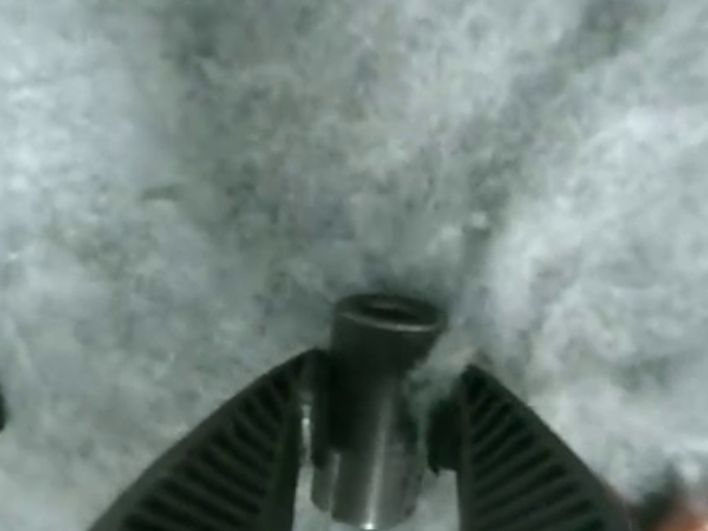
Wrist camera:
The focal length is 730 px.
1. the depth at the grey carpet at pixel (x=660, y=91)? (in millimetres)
102 mm
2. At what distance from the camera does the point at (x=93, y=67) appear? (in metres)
0.146 m
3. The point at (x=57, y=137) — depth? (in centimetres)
15.3 cm
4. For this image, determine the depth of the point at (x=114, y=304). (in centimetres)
15.3 cm
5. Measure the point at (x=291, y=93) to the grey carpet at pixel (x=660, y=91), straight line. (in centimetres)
6.2 cm
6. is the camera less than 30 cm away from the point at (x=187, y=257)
Yes
